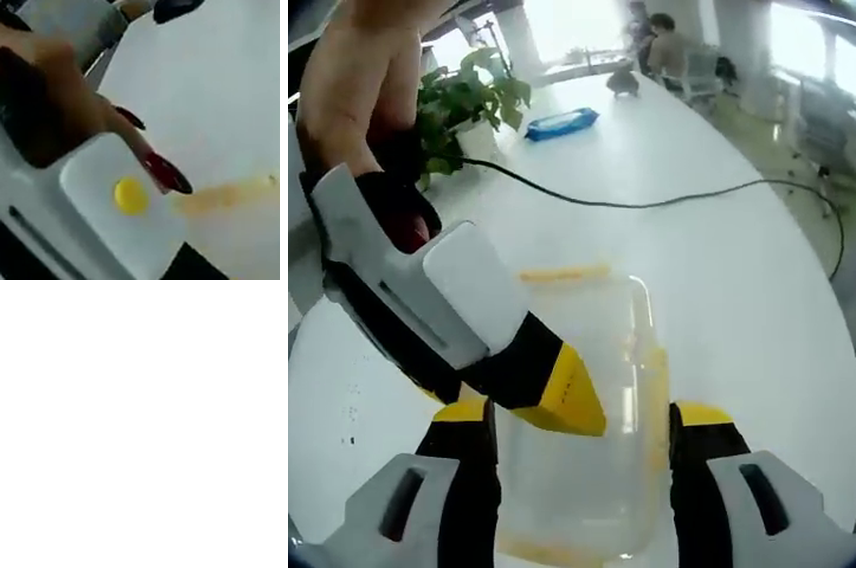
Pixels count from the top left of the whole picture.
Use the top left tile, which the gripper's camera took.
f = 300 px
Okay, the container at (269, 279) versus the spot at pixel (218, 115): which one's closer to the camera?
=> Should be the container at (269, 279).
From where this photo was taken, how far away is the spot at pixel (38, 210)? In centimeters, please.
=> 5.5 cm.
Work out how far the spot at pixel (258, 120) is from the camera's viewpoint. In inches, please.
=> Close to 9.3 in.
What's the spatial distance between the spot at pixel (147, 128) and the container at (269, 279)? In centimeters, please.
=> Just about 22.0 cm.
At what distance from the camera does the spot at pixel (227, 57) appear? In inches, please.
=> Depth: 12.6 in.
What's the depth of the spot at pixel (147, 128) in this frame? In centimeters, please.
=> 33.9 cm, roughly.
